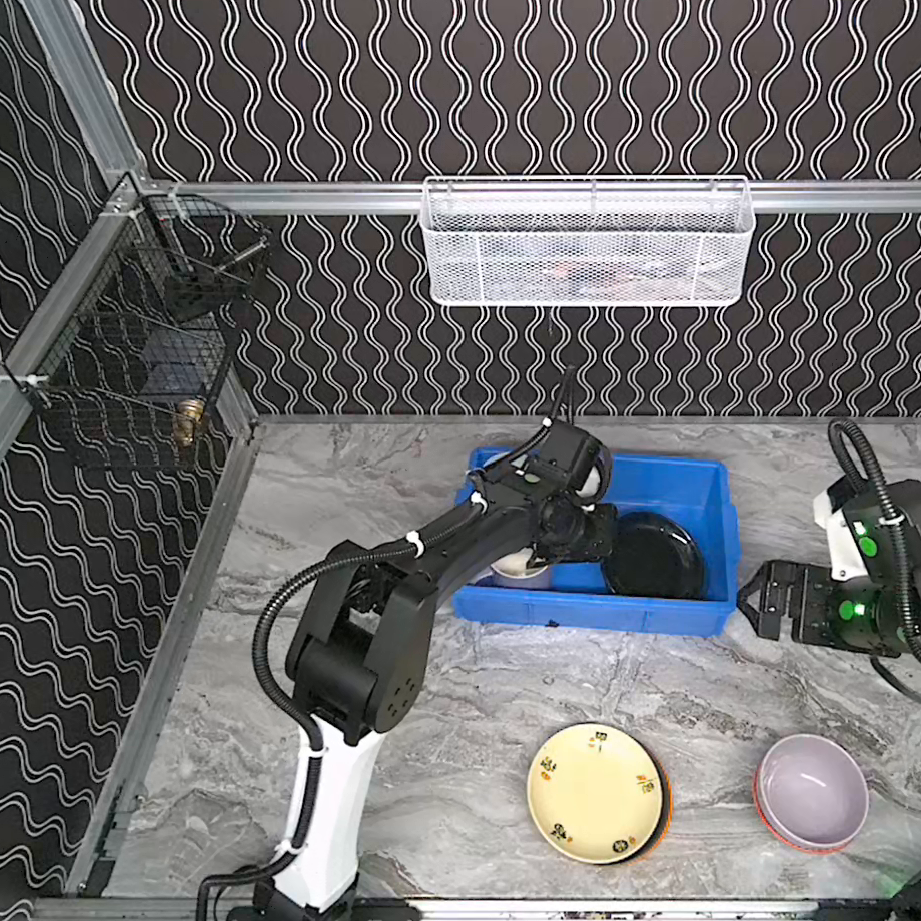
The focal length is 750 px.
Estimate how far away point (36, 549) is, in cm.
78.4
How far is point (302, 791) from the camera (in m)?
0.608
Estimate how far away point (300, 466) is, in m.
1.166
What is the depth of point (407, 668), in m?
0.571
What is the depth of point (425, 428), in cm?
122.2
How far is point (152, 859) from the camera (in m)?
0.817
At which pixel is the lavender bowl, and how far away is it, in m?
(811, 792), 0.831 m
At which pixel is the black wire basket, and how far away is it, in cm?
(135, 372), 95.0 cm
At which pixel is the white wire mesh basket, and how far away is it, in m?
(678, 252), 0.963 m
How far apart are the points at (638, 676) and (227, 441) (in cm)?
78.9
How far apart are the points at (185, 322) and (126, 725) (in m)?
0.515
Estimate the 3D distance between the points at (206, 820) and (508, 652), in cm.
39.0
